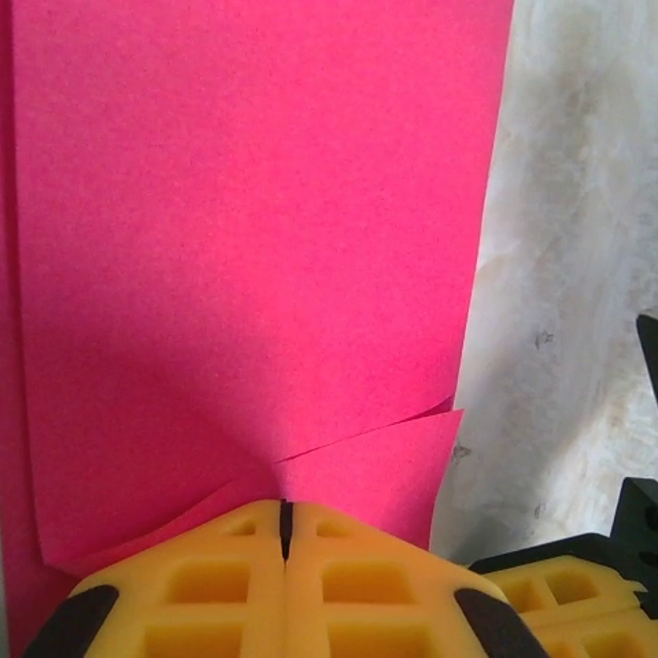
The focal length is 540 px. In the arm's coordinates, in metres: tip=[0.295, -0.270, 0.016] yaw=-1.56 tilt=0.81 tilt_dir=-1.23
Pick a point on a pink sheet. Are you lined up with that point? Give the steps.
Pink sheet: at (230, 191)
Where the gripper would land if lowered vertically: (275, 524)
Gap right in the picture ≈ -0.010 m
Gap up in the picture ≈ 0.057 m
Picture right, in the arm's axes = (cos(yaw), sin(yaw)) = (cos(-1.56), sin(-1.56)) = (0.011, -1.000)
Picture up, in the arm's axes = (-sin(yaw), cos(yaw)) = (1.000, 0.011)
Move = gap right × picture right + gap up × picture up = -0.010 × (0.011, -1.000) + 0.057 × (1.000, 0.011) = (0.057, 0.011) m
Goal = tip + move = (0.295, -0.270) + (0.057, 0.011) = (0.352, -0.259) m
Length of the move = √(0.057² + 0.011²) = 0.058 m
Lined up (within 0.02 m)? 0.058 ≥ 0.02, so no
